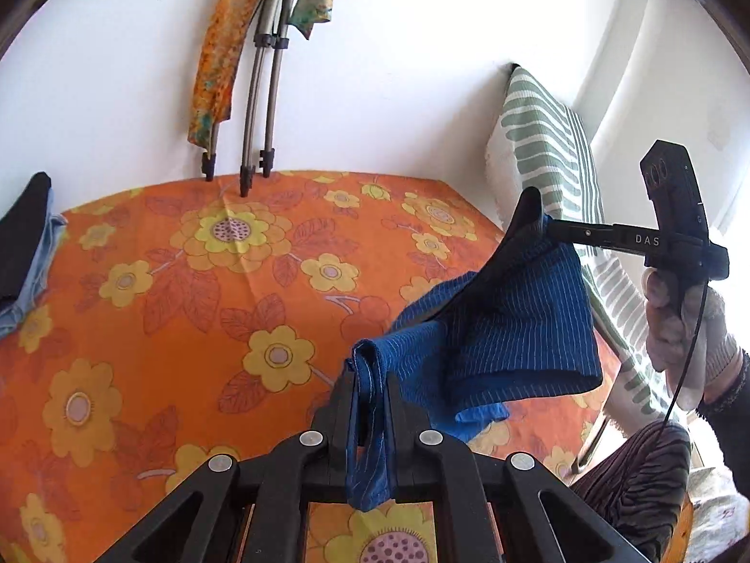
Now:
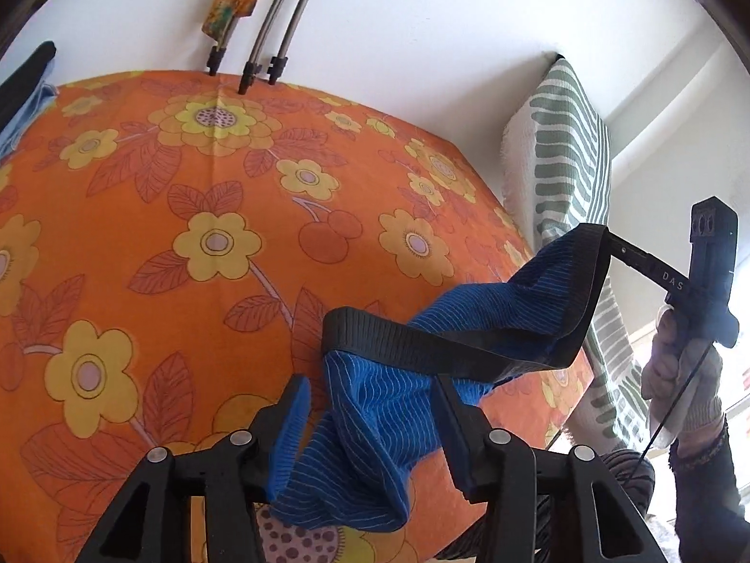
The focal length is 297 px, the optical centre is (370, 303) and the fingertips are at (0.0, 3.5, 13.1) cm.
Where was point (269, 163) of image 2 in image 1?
[294, 268]
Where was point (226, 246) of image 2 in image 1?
[287, 358]
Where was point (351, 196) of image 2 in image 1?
[371, 279]
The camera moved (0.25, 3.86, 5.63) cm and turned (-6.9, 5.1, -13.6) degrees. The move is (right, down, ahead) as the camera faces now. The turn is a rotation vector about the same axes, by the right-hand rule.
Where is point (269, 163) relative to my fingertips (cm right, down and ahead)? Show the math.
In image 1: (294, 268)
Lens distortion: too large to triangulate
Estimated depth: about 26.8 cm
Right of the camera: about -10.4 cm
Down from the camera: about -14.4 cm
From the fingertips = (right, down, depth) - fingertips = (-10.4, -14.4, 26.8) - (0.0, 3.5, 13.1) = (-10.4, -17.9, 13.7) cm
Between the fingers? no
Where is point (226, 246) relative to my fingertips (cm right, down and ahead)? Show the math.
In image 1: (287, 358)
Lens distortion: too large to triangulate
Estimated depth: about 19.9 cm
Right of the camera: about -10.7 cm
Down from the camera: about -4.2 cm
From the fingertips = (right, down, depth) - fingertips = (-10.7, -4.2, 19.9) - (0.0, 3.5, 13.1) = (-10.7, -7.7, 6.8) cm
Between the fingers? no
